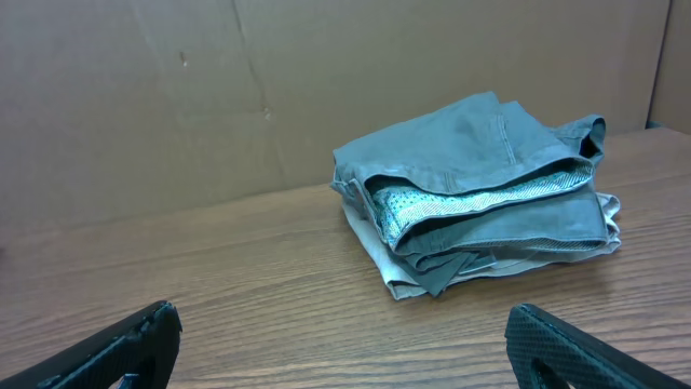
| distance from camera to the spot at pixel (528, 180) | 31.7 cm. |
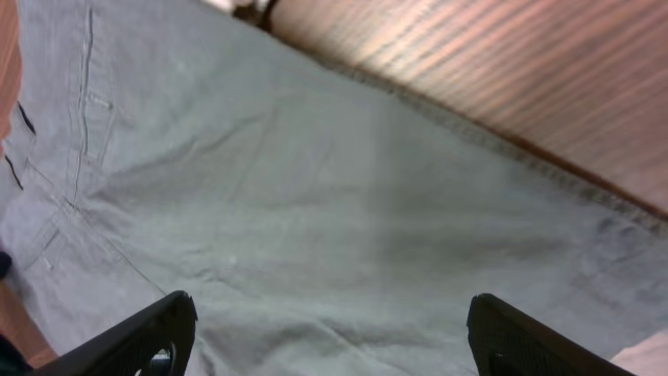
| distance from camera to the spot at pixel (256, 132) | 24.5 cm. |
